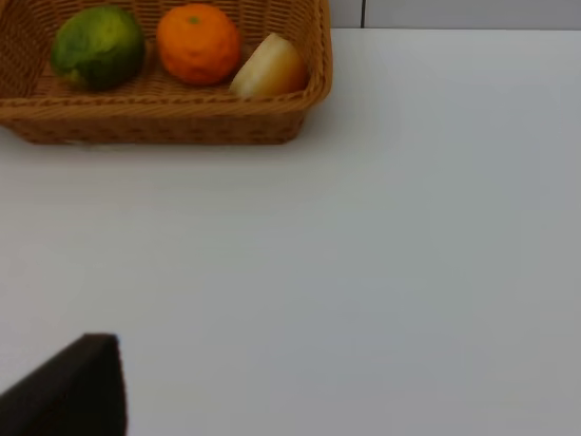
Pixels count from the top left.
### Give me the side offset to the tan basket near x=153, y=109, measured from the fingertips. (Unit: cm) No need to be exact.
14 to the left

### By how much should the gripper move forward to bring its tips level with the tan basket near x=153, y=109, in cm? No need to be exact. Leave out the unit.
36

